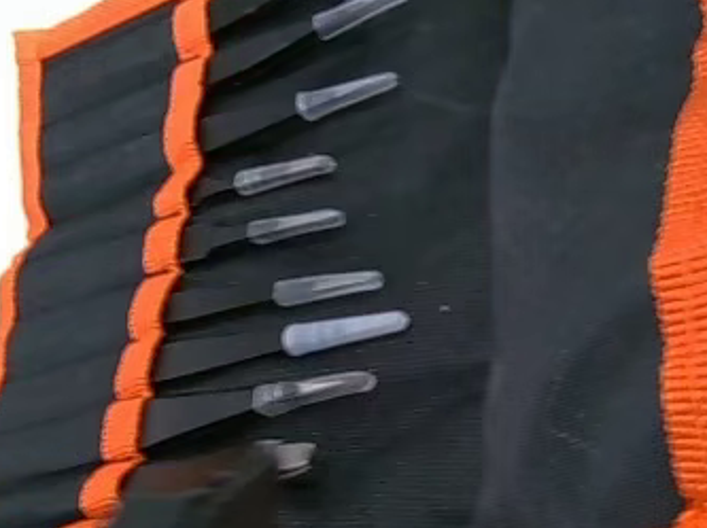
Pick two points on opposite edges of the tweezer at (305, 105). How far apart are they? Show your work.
Physical size ≈ 4.2 cm
Endpoints: (200, 136), (398, 78)
Size in the image = √((398 − 200)² + (136 − 78)²) = 206 px
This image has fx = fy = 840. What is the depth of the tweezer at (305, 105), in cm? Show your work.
Depth = focal length × physical size ÷ size in the image = 840 × 4.2 ÷ 206 = 17.1 cm
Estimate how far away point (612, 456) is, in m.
0.101
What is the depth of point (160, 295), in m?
0.158
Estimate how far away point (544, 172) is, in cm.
12.4
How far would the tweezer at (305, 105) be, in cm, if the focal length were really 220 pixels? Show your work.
Depth = focal length × physical size ÷ size in the image = 220 × 4.2 ÷ 206 = 4.5 cm
